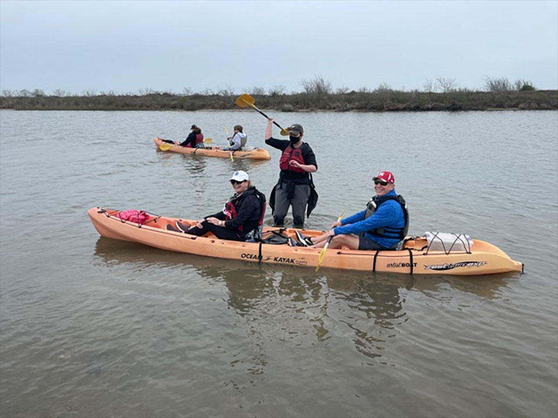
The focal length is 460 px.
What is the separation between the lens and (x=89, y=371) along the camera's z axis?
4090 mm

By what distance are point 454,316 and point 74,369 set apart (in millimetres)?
3967

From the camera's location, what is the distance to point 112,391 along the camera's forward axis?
151 inches

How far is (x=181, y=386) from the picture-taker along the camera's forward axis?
388 cm

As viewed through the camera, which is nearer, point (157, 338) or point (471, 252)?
point (157, 338)

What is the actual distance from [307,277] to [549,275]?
129 inches

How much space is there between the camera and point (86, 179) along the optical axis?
12.5 m

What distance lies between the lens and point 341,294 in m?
5.73

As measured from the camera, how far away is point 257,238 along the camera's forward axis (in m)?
6.97

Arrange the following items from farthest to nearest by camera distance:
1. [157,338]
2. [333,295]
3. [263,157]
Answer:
[263,157]
[333,295]
[157,338]

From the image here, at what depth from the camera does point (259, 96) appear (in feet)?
151

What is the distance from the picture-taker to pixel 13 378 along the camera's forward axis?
400 cm

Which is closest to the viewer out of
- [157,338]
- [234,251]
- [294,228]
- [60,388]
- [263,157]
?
[60,388]

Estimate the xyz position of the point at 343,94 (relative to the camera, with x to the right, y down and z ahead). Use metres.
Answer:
(6.09, -10.83, 43.53)

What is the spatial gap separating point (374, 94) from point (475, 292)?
120 feet

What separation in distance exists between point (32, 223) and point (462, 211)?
8388mm

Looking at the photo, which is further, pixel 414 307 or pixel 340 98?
pixel 340 98

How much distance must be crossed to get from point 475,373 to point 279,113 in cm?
3486

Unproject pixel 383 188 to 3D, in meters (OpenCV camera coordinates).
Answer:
(1.37, -0.27, 6.03)

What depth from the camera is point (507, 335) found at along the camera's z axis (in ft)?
15.6

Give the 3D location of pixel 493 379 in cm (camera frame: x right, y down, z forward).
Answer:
(187, 149, 401)

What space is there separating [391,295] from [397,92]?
124ft

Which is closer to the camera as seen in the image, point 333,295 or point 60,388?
point 60,388
